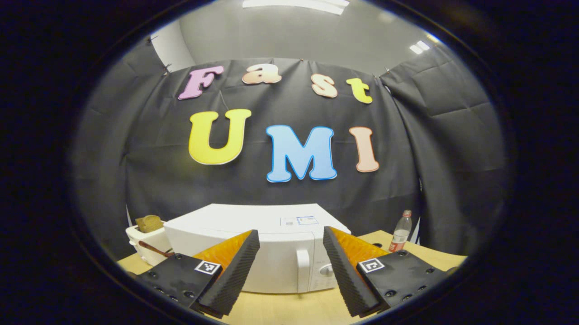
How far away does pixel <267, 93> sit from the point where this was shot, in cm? I'd estimate 77.6 cm.
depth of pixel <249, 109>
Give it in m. About 0.738 m from the camera.
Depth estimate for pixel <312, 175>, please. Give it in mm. Roughly 704 mm from the viewpoint.
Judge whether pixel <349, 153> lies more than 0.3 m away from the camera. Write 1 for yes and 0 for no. 1
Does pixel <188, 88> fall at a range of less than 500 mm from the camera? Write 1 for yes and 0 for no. 0
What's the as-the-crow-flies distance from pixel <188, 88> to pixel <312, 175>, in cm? About 108.3 cm, straight-line.
